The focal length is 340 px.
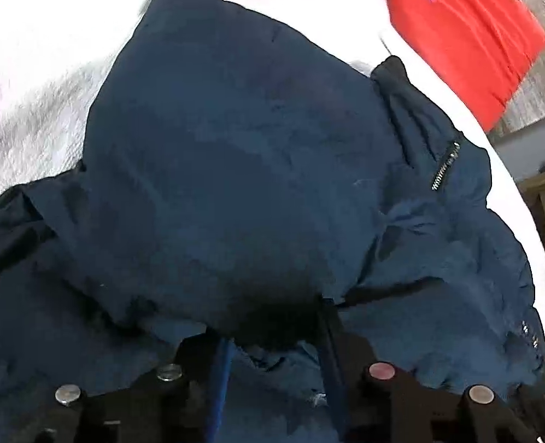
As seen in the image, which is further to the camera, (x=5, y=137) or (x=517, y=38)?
(x=517, y=38)

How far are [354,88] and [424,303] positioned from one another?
6.89 inches

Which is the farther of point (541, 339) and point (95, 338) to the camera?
point (541, 339)

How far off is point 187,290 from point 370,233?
84 mm

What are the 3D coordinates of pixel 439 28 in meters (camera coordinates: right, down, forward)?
(0.318, -0.367, 0.502)

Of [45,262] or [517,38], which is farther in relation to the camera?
[517,38]

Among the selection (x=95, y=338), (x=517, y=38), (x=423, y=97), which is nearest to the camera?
(x=95, y=338)

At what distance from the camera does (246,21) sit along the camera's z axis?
0.629 ft

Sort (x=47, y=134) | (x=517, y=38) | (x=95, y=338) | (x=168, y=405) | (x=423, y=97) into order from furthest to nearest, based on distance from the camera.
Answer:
(x=517, y=38) > (x=423, y=97) > (x=47, y=134) > (x=95, y=338) > (x=168, y=405)

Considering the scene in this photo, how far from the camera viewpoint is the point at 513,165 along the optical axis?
36.30 inches

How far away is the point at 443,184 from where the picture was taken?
0.867 ft

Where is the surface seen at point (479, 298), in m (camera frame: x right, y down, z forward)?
(0.126, 0.046, 0.171)

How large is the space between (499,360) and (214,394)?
0.19 meters

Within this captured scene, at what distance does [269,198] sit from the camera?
0.12 meters

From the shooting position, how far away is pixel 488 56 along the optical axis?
21.08 inches

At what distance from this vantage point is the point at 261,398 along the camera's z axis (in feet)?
0.45

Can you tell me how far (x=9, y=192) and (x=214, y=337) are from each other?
10.1 cm

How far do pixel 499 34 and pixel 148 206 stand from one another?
78.5cm

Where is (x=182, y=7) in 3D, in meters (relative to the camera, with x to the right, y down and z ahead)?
(-0.052, -0.123, 0.159)

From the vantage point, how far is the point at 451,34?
1.668 feet

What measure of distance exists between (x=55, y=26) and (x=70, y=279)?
15.8cm

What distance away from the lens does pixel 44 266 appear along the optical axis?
0.340 ft

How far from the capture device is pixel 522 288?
0.30m
